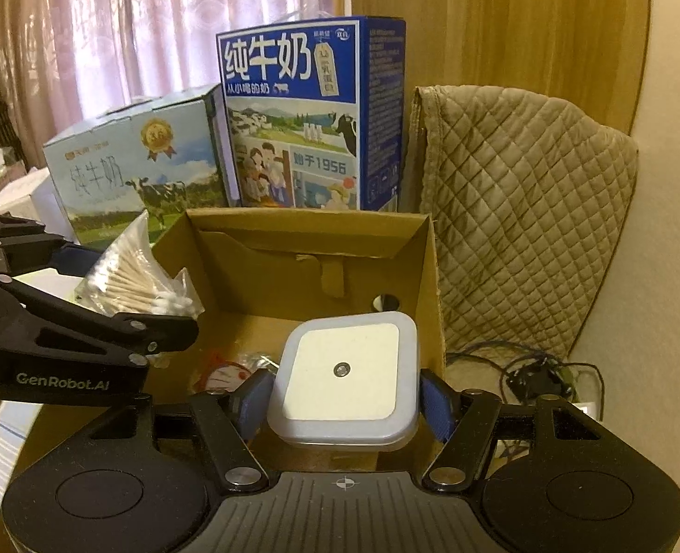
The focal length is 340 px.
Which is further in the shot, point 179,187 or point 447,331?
point 447,331

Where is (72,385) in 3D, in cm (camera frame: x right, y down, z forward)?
(-8.5, 3.3, 8.2)

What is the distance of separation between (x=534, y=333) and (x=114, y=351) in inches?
28.02

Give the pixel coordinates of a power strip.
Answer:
(587, 410)

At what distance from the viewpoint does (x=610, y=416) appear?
1.559 feet

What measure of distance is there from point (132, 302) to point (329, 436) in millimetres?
123

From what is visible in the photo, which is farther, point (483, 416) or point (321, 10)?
point (321, 10)

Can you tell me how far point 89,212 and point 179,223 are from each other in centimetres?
28.6

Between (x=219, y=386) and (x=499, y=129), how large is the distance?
1.508ft

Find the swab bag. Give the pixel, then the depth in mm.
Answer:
(136,282), 164 mm

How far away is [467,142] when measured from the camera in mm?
430

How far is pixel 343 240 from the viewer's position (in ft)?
0.893

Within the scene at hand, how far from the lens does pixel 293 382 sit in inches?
5.10

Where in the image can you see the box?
(299, 240)

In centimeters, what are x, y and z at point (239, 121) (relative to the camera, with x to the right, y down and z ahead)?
(-13.3, -20.6, 41.6)

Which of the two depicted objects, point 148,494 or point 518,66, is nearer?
point 148,494

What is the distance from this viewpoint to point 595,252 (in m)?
0.500

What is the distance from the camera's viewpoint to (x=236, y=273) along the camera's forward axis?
0.318m

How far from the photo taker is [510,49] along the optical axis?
0.375m

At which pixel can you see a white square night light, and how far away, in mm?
(343, 380), 125 mm

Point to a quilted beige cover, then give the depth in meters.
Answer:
(523, 212), 0.481 meters

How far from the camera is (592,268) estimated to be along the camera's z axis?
0.520 metres
